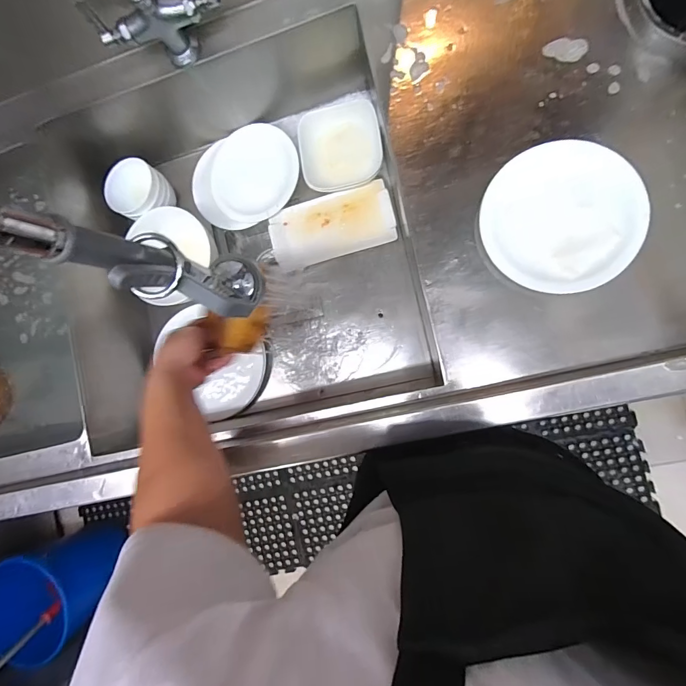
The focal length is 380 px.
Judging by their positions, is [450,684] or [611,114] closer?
[450,684]

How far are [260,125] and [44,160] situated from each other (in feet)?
1.32

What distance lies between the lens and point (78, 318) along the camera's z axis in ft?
2.04

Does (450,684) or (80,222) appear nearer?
(450,684)

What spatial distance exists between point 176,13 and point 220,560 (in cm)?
66.3

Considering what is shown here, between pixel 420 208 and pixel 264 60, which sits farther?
pixel 264 60

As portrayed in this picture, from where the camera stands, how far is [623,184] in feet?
1.53

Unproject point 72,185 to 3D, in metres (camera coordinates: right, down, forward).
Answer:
(-0.492, -0.286, 0.698)

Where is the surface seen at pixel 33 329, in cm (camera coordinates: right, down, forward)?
(-56.3, -2.4, 69.7)

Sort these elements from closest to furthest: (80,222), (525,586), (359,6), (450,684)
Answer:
(450,684) → (525,586) → (359,6) → (80,222)

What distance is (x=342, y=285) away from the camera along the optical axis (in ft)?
2.42

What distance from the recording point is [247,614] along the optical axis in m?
0.20

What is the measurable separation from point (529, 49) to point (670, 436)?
4.049 ft

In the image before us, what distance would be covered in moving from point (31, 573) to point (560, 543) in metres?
1.67

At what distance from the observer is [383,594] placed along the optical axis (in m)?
0.21

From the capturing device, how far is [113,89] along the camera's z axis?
676 mm

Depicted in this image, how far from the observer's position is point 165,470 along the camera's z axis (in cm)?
40.0

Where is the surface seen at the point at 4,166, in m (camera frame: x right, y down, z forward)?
(-0.666, -0.347, 0.755)

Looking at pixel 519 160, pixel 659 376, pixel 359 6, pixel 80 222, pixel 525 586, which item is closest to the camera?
pixel 525 586

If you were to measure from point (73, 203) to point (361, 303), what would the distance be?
1.838 feet

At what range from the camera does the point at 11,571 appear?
1.25 meters

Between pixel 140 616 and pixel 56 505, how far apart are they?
0.46m

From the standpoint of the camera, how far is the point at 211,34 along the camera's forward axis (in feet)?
1.93
